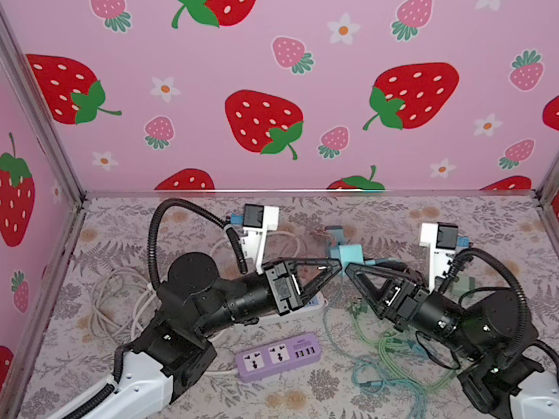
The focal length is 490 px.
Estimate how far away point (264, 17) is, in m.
0.94
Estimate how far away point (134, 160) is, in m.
1.20
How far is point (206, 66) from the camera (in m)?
1.01
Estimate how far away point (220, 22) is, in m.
0.94
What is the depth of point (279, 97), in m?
1.08
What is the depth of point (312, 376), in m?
0.93
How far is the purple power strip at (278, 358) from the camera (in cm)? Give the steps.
Edge pixels: (236, 369), (320, 346)
Real size ≈ 16.6 cm
Size in the image = √((320 − 236)² + (369 − 346)²) = 87 px
Depth = focal length × real size / size in the image = 490 × 16.6 / 87 = 93.5 cm
